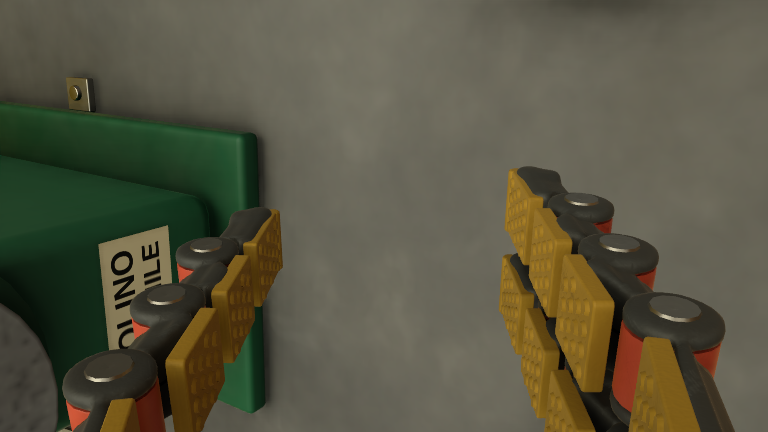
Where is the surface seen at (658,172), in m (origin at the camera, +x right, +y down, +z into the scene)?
(0.105, -0.017, 0.245)

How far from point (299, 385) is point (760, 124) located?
272 mm

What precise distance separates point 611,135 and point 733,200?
49 mm

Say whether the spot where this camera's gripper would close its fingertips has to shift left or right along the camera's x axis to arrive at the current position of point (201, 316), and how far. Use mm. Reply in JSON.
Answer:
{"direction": "left", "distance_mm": 38}

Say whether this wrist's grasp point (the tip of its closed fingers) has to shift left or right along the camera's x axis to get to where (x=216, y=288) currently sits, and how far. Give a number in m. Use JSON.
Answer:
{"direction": "left", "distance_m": 0.038}

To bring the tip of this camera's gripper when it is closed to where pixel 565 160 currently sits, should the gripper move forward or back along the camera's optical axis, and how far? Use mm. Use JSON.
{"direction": "forward", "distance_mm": 95}

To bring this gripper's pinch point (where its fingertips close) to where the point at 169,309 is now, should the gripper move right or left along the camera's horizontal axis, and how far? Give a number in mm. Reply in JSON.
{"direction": "left", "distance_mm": 44}

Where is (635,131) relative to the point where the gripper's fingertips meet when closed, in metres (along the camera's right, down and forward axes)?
(0.095, -0.046, 0.078)

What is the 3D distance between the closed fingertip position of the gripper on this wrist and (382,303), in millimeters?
166

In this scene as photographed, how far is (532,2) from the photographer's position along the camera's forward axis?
25.7cm

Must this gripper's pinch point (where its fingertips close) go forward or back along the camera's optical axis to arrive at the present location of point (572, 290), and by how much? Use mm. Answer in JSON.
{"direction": "back", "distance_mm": 53}

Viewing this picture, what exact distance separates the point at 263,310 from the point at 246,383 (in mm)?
44

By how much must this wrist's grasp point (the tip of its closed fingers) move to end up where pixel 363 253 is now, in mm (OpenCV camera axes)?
(-12, 6, 162)

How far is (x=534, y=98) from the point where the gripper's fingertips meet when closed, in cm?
13.0

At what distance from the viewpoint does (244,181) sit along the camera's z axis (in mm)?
349

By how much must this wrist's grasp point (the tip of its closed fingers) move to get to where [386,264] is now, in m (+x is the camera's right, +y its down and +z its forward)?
(0.000, 0.011, 0.156)

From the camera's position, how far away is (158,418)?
111 millimetres

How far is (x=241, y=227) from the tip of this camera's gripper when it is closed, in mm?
40

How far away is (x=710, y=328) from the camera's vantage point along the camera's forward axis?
0.315 ft

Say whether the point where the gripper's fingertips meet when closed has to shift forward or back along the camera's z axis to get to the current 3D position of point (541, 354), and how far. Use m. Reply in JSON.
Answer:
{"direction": "back", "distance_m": 0.028}
